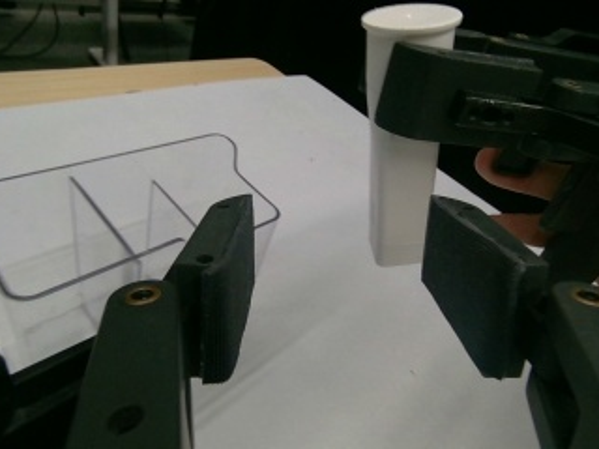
Query: Give an estimate of the distance between point <124, 30> and point <365, 189>. (Unit: cm)
Result: I'd say 205.2cm.
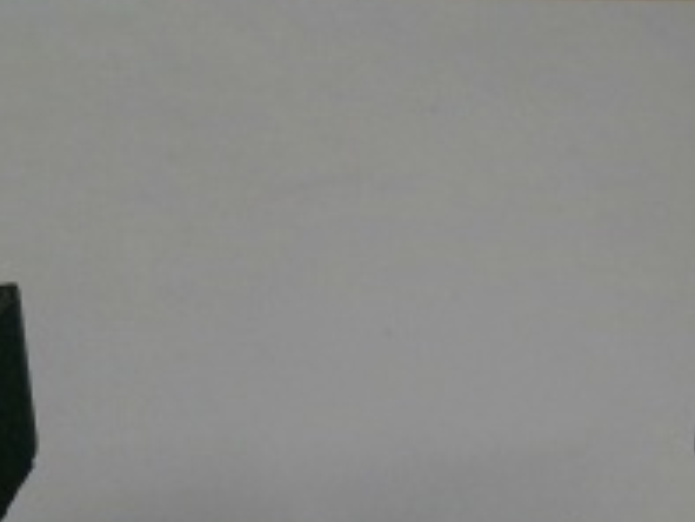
Query: Give an estimate of the distance between point <224, 19> and point <139, 442>. (Unit: cm)
Result: I'd say 23.7cm.
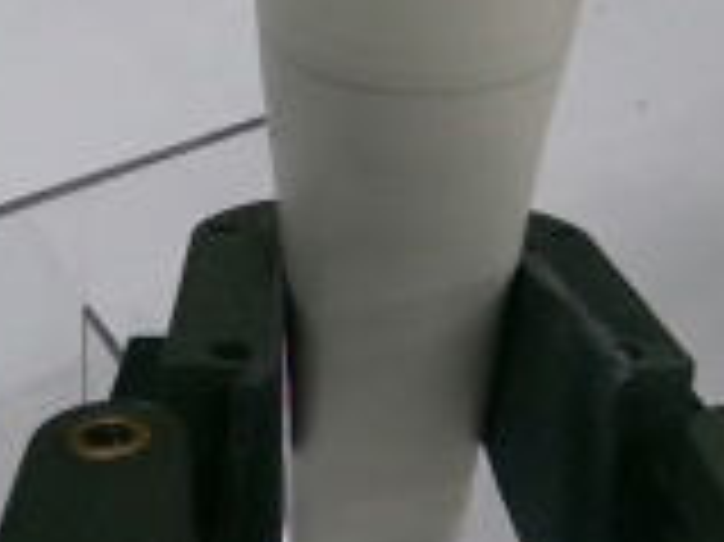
Query: Give an estimate of the distance between the holder at <11, 302> and the tube at <421, 79>. (Unit: cm)
Result: I'd say 6.5cm.
